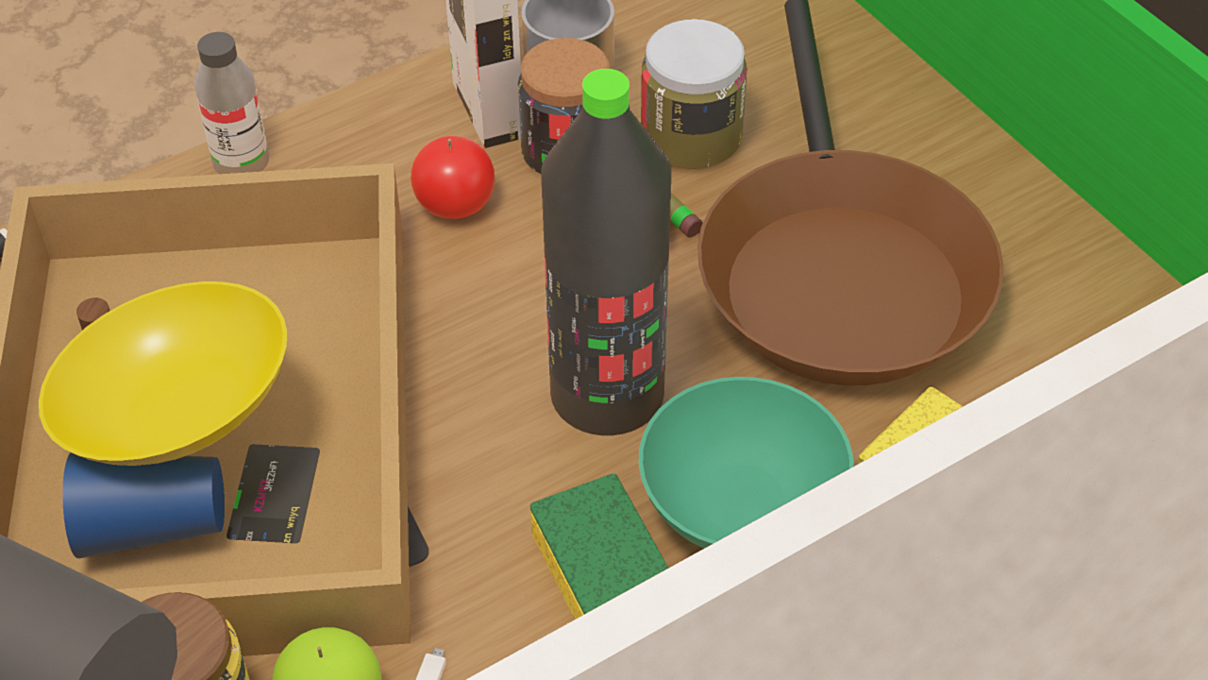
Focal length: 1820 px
What's the z-distance of the card @ column 274, row 494 from the camera, in feet? A rough figure will do.
4 ft

What depth would a depth sensor at the camera report for the bottle @ column 229, row 108, in feet? A rough figure will do.
5 ft

Distance of the spot at pixel column 1090, row 677 from the lens, in feet? A rough figure will do.
3 ft

